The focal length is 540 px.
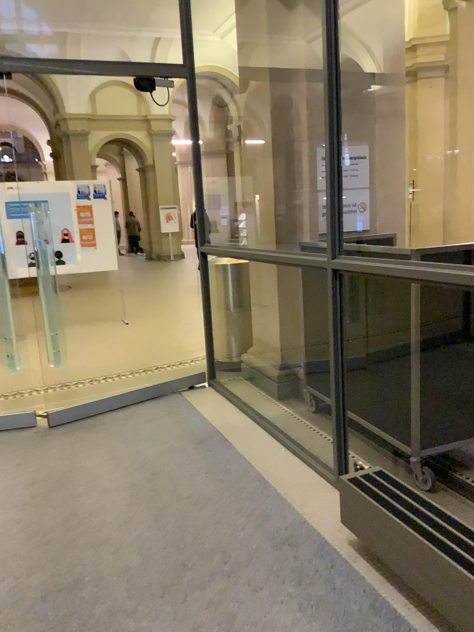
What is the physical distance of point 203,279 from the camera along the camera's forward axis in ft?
14.1

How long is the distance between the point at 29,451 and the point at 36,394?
1.08 meters

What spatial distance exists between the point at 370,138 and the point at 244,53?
115 cm

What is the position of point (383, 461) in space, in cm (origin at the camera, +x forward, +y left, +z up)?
(315, -84, -84)

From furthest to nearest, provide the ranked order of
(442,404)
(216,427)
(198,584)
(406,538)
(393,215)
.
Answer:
(393,215), (216,427), (442,404), (198,584), (406,538)

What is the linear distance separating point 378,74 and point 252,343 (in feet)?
7.45

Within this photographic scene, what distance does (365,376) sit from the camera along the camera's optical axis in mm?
3039

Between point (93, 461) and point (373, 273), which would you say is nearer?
point (373, 273)

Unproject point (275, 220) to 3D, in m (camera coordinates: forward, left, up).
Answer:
(3.97, -0.28, 0.70)

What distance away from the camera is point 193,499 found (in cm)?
270

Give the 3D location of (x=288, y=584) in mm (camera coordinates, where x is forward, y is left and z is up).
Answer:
(2049, -193, -1005)

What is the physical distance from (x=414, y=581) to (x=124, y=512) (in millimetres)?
1367

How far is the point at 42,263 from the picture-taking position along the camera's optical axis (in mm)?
3591

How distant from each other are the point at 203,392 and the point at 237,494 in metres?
1.69

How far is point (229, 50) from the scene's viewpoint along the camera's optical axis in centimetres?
433

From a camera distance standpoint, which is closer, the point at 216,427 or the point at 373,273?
the point at 373,273

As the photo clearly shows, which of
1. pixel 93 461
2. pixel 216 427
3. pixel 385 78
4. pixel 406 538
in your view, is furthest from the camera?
pixel 385 78

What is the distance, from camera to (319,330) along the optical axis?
3669 mm

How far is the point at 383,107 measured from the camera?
13.3 ft

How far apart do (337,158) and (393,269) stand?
59 cm

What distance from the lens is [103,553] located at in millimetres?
2302

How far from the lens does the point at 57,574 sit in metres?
2.18

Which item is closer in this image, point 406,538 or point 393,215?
point 406,538
